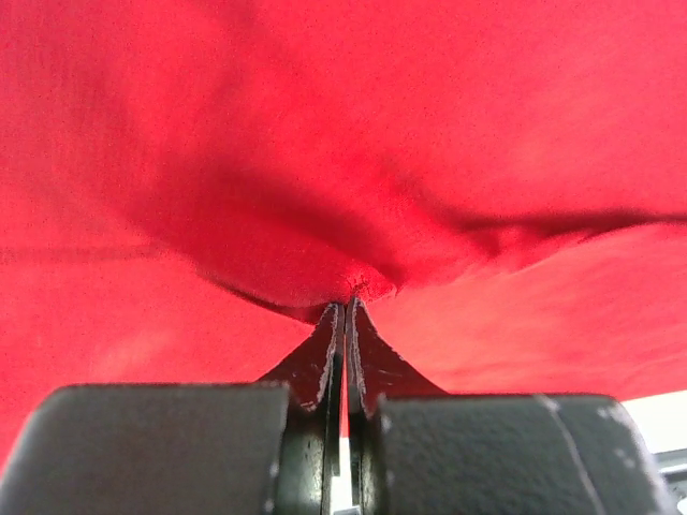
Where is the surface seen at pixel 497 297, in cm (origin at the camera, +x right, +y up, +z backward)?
(7.9, -2.1, -22.5)

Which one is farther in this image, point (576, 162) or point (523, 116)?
point (576, 162)

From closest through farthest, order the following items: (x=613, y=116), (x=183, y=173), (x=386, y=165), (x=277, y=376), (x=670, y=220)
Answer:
1. (x=277, y=376)
2. (x=183, y=173)
3. (x=386, y=165)
4. (x=613, y=116)
5. (x=670, y=220)

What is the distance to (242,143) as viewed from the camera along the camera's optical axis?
14.6cm

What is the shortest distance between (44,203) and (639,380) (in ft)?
1.324

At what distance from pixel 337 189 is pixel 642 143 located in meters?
0.158

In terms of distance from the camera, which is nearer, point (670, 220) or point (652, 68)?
point (652, 68)

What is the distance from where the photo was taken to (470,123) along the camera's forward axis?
170 millimetres

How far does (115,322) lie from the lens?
0.540 feet

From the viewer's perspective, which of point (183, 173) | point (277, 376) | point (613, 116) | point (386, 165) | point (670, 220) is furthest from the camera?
point (670, 220)

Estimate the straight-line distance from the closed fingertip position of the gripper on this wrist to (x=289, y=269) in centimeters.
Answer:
3.5

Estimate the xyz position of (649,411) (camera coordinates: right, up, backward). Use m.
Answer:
(0.271, -0.137, -0.375)

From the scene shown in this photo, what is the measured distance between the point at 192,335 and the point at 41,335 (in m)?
0.054

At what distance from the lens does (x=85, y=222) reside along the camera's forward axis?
0.468 feet

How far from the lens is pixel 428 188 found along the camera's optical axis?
0.179 metres

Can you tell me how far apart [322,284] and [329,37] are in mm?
92

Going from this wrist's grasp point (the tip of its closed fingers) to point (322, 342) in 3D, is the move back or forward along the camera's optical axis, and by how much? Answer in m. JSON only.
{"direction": "back", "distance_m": 0.048}

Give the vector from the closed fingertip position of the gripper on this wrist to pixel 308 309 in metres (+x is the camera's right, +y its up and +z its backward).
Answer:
(-0.016, -0.003, -0.032)

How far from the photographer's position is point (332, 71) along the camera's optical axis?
14.4 centimetres

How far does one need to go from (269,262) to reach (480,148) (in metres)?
0.100

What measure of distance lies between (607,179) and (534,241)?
5.0 centimetres

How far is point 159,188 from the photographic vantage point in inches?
5.71

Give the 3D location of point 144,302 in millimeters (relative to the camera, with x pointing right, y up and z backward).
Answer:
(-80, -17, -164)

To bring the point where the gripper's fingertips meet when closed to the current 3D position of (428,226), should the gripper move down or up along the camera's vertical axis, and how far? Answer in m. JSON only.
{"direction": "up", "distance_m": 0.033}

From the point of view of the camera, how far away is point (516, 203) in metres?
0.200

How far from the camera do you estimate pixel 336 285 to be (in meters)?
0.176

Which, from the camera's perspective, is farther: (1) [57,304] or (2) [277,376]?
(1) [57,304]
